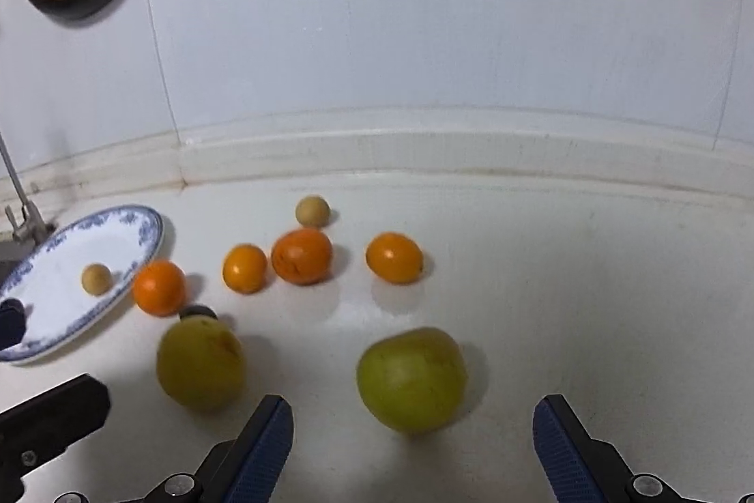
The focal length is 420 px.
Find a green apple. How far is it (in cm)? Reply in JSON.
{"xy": [412, 378], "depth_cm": 16.7}
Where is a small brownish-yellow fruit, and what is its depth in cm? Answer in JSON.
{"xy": [97, 276], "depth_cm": 26.6}
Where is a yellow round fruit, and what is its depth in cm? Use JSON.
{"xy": [200, 357], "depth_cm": 17.9}
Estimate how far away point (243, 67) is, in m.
0.343
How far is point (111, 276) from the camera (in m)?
0.279
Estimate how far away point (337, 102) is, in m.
0.366
